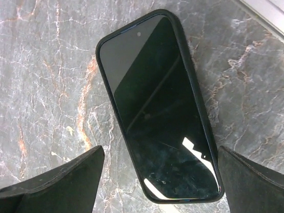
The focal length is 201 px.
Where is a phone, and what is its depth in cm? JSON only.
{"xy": [156, 105], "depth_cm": 15.9}
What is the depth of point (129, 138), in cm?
17.8
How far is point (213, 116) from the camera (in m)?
0.154
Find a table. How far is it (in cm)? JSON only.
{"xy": [51, 77], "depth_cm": 20.7}
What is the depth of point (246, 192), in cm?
10.0
